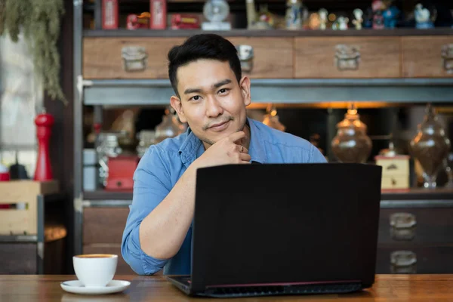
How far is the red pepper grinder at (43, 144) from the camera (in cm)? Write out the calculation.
Endpoints: (44, 112), (43, 181)
Physical size ≈ 33.4 cm
Apparent size = √((44 - 43)² + (181 - 112)²) = 69 px
Focal length ≈ 670 px
Depth = focal length · physical size / apparent size = 670 · 33.4 / 69 = 324.3 cm
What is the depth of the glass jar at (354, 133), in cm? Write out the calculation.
Endpoints: (351, 104), (351, 162)
Physical size ≈ 28.4 cm
Apparent size = 162 - 104 = 58 px
Depth = focal length · physical size / apparent size = 670 · 28.4 / 58 = 328.1 cm
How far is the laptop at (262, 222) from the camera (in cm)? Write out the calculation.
Endpoints: (170, 277), (374, 277)
Physical size ≈ 33.4 cm
Apparent size = 374 - 170 = 204 px
Depth = focal length · physical size / apparent size = 670 · 33.4 / 204 = 109.7 cm
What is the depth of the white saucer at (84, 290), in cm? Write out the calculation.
Endpoints: (60, 287), (129, 286)
Physical size ≈ 12.0 cm
Apparent size = √((129 - 60)² + (287 - 286)²) = 69 px
Depth = focal length · physical size / apparent size = 670 · 12.0 / 69 = 116.5 cm
